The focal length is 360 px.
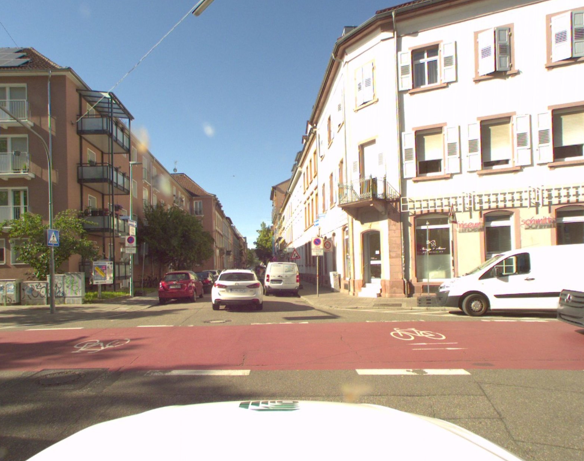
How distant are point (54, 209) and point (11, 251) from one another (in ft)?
10.8

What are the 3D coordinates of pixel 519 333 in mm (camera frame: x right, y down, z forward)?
(4485, 2046, 7461)

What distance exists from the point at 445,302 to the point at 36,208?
793 inches

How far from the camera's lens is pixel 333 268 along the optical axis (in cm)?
2284

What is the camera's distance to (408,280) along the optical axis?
15927 millimetres

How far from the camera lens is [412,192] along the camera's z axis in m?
16.3

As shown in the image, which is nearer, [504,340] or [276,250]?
[504,340]

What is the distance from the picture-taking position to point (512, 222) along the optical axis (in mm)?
15215

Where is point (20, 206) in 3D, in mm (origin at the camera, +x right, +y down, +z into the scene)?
(-14409, -1267, 18369)

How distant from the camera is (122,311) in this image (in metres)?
13.3

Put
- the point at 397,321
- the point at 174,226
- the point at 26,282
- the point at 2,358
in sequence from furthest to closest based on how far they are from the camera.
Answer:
the point at 174,226, the point at 26,282, the point at 397,321, the point at 2,358

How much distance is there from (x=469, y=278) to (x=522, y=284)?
1235 millimetres

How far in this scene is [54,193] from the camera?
1897 centimetres

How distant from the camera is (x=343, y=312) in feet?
38.1

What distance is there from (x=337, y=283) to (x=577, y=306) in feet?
44.9

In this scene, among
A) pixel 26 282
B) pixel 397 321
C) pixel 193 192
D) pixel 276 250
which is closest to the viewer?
pixel 397 321

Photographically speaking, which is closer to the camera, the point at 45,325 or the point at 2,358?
the point at 2,358

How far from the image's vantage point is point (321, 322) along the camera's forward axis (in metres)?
9.07

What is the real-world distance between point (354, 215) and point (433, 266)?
163 inches

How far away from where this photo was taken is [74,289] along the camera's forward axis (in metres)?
15.1

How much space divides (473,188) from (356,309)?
7248mm

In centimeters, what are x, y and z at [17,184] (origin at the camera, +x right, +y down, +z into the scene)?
(-1485, -246, 1881)

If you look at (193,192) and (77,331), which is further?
(193,192)
